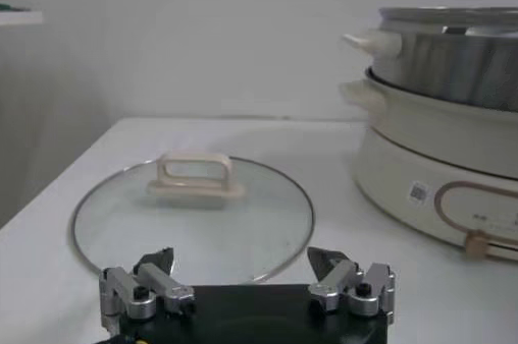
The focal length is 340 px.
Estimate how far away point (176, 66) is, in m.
0.683
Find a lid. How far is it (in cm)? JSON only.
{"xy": [215, 206], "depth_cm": 41.2}
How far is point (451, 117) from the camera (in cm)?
29.7
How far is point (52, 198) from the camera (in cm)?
43.1
